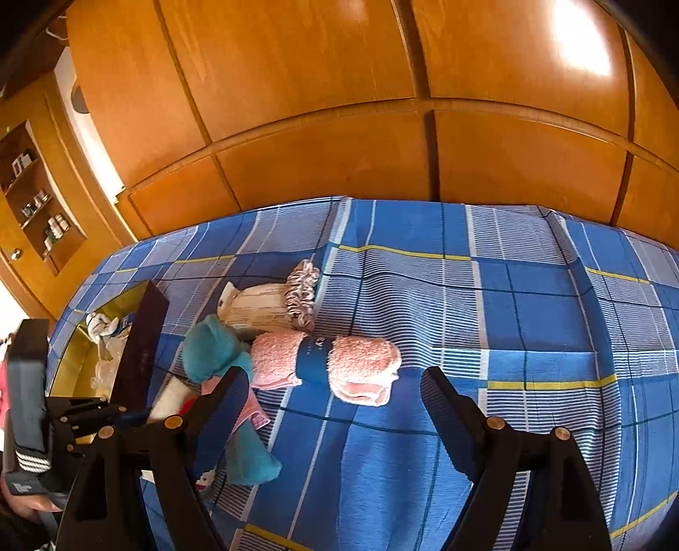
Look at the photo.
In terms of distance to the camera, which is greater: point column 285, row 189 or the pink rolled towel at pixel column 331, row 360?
Point column 285, row 189
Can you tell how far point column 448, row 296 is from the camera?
24.1 cm
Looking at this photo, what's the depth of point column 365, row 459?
15.8 cm
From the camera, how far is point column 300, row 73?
26.7 cm
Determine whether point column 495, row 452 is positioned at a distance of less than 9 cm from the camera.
Yep
